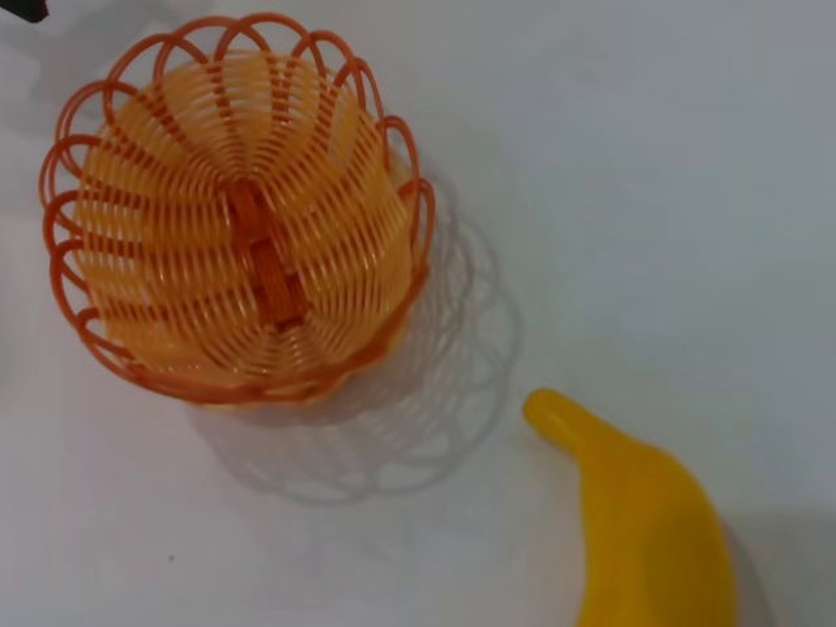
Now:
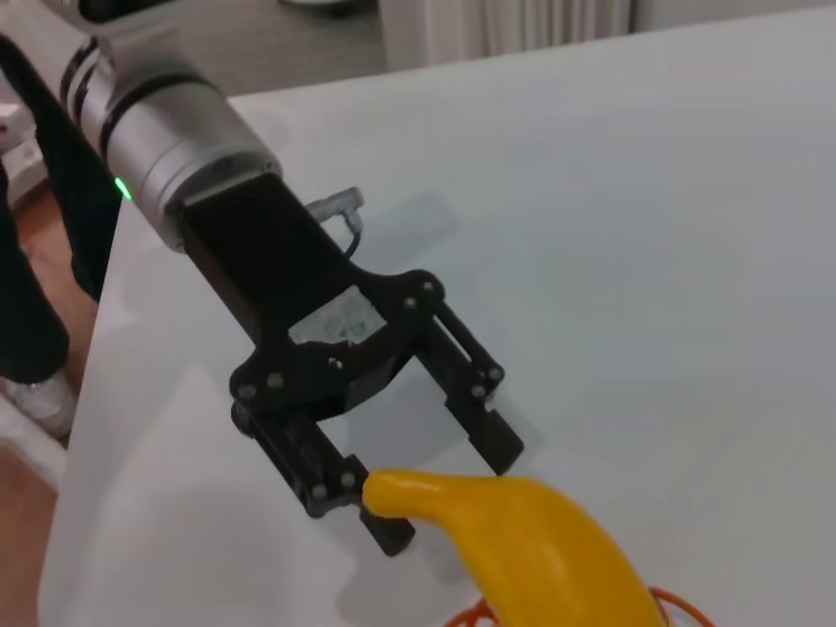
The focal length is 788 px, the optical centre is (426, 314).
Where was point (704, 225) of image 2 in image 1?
out of view
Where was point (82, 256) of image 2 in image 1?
out of view
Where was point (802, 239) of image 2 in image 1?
out of view
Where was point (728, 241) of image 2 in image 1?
out of view
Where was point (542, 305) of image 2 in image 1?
out of view
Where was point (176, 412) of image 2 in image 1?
out of view
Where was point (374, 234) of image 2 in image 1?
out of view
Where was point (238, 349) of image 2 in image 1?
out of view
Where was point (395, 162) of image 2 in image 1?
out of view
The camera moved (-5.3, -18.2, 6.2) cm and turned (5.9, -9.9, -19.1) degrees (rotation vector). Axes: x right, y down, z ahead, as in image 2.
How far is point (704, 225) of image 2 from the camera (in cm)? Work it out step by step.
In image 1: out of view, so can't triangulate
Depth: about 45.4 cm
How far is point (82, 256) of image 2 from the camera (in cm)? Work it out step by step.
In image 1: out of view, so can't triangulate
Depth: about 136.5 cm
